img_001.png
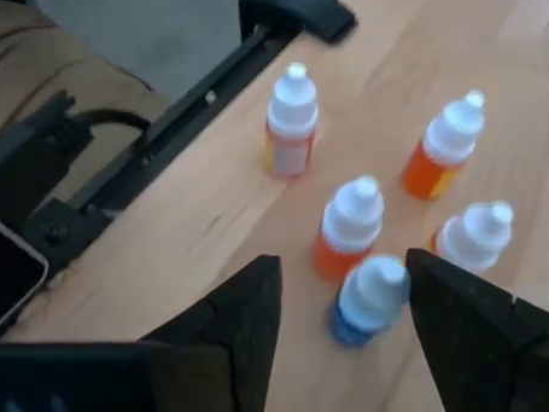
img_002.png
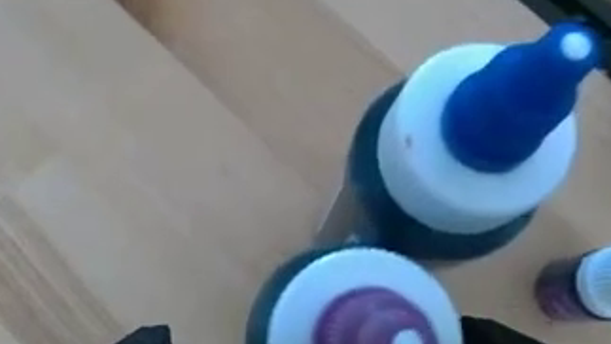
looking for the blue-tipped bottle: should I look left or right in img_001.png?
right
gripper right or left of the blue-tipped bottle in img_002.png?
left
